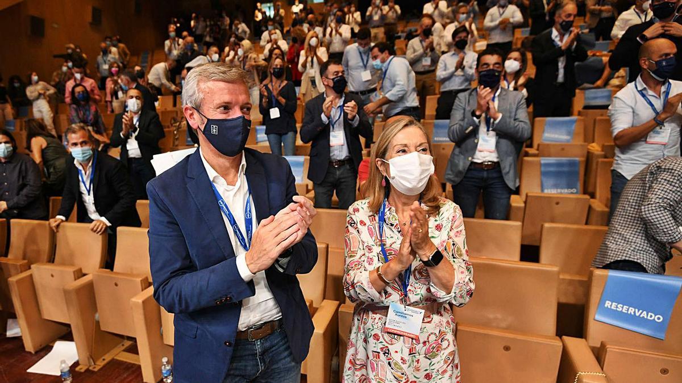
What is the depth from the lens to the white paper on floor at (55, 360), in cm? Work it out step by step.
Edges: (27, 371), (74, 342)
Real size parallel to the image plane ≈ 30.9 cm
Apparent size = √((74 − 27)² + (371 − 342)²) = 55 px
Focal length ≈ 380 px
Depth = focal length × real size / apparent size = 380 × 30.9 / 55 = 213.5 cm
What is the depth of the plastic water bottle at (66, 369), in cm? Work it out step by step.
Edges: (63, 359), (67, 382)
Real size parallel to the image plane ≈ 11.5 cm
Apparent size = √((67 − 63)² + (382 − 359)²) = 23 px
Depth = focal length × real size / apparent size = 380 × 11.5 / 23 = 190.0 cm
